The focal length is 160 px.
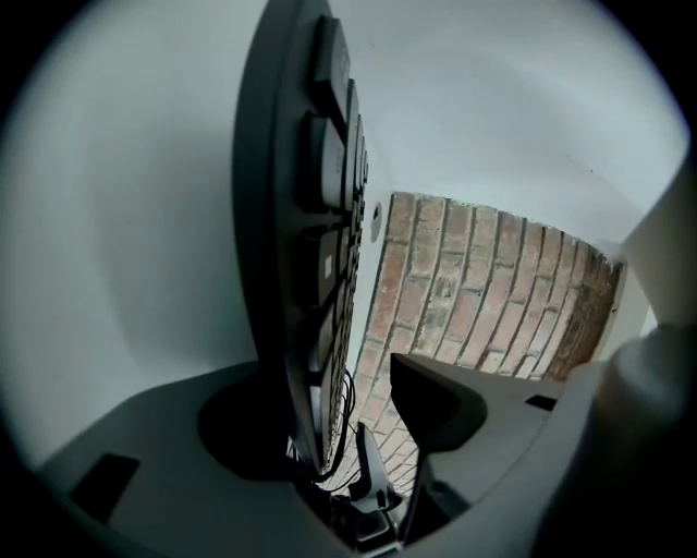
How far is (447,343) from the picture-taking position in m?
0.378

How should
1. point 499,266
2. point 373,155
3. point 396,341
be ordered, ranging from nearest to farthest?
point 373,155
point 499,266
point 396,341

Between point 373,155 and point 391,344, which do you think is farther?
point 391,344

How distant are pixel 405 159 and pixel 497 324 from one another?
0.429 metres

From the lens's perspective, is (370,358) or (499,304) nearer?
(499,304)

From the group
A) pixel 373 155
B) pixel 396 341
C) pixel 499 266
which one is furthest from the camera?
pixel 396 341

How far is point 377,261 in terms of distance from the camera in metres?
0.391

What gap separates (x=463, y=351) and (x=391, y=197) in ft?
1.430

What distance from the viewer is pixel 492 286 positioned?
321 mm

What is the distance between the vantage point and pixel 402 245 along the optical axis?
1.257 ft

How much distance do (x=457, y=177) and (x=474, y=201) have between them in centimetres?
9.6

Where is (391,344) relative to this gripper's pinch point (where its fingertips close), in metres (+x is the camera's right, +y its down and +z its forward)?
(0.106, 0.129, 0.321)

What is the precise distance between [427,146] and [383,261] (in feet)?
0.858

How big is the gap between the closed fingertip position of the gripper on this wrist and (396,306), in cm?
32.1

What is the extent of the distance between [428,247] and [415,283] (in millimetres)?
91

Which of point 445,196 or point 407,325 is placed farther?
point 407,325

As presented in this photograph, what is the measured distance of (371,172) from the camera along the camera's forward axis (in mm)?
223

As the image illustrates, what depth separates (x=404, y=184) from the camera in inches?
13.21

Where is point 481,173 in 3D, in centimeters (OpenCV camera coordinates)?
(23.1, -18.4, 21.5)

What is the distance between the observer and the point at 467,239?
328 millimetres

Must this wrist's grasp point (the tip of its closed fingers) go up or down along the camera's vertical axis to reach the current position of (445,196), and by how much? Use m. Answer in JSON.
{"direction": "up", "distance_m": 0.244}

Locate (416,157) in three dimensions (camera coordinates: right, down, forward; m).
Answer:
(0.111, -0.203, 0.230)

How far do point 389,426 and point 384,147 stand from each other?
0.808 metres

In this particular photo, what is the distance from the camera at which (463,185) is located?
274 mm

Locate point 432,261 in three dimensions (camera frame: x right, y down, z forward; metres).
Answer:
(0.194, -0.042, 0.364)

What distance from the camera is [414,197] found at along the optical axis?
356 millimetres
